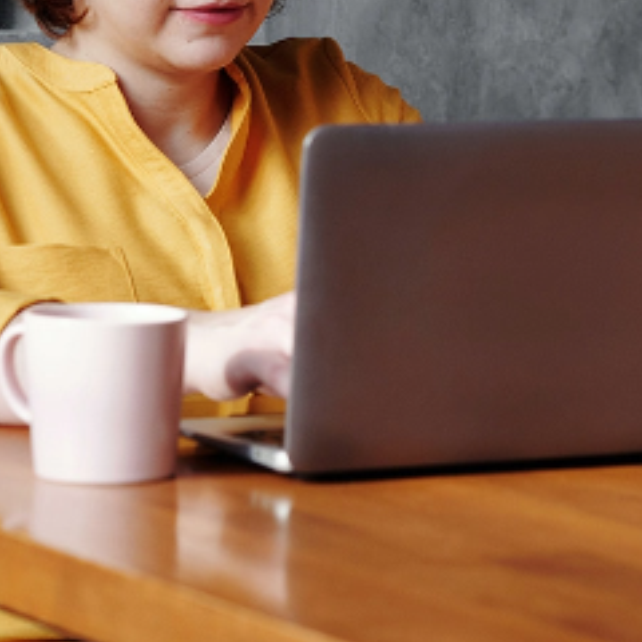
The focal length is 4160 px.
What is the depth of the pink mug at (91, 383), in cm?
272.5
